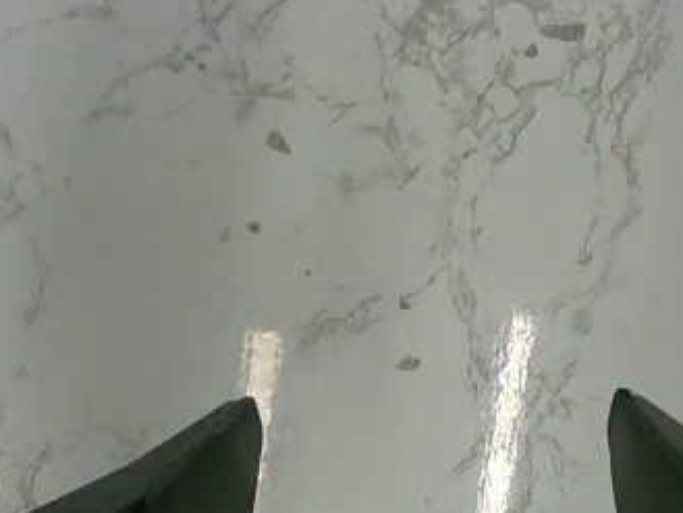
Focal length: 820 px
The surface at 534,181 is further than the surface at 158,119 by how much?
Around 6.3cm.

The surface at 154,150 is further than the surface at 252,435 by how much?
Around 15.7cm.

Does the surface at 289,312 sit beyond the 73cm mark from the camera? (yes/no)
No.

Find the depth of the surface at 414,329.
Around 34.2cm.

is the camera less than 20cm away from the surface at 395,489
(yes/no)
No.

